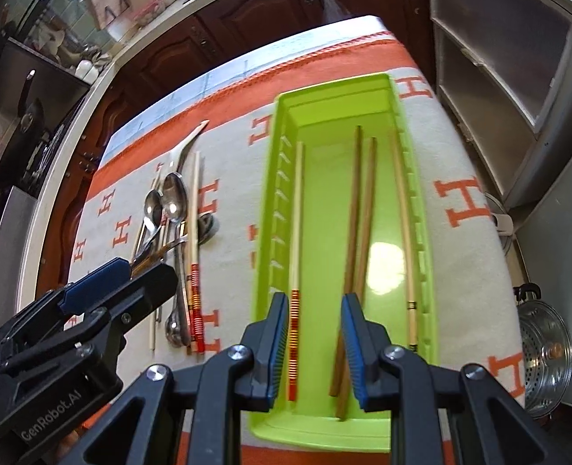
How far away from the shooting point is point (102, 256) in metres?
0.373

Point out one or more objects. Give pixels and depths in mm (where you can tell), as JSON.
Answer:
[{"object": "steel steamer pot", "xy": [544, 350]}, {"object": "green tray", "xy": [424, 244], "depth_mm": 147}, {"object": "dark brown chopstick", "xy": [352, 209], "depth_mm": 221}]

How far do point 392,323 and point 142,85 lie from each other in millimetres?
1093

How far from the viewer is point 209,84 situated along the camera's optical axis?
429 mm

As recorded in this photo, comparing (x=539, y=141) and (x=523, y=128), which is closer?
(x=539, y=141)

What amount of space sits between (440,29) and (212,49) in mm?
768

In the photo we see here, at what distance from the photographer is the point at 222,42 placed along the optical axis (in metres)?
0.729

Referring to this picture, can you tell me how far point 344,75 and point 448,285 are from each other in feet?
0.901

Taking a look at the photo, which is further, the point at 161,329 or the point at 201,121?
the point at 201,121

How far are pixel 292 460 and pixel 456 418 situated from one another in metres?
0.177

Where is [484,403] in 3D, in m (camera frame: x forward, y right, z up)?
(0.047, 0.051, -0.046)

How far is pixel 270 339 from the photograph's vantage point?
0.089 meters

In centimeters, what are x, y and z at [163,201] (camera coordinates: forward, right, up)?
(31.3, -15.4, 3.7)

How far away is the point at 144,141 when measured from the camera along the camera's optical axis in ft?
1.458

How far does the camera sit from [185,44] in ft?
2.324

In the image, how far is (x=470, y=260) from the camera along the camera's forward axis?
0.552 ft

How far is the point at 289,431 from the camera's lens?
0.148 m

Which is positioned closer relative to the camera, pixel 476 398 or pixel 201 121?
pixel 476 398
